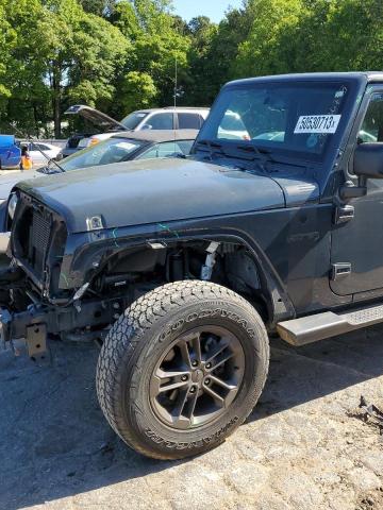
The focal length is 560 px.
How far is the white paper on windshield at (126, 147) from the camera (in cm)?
694.1
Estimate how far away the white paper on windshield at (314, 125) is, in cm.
347.1
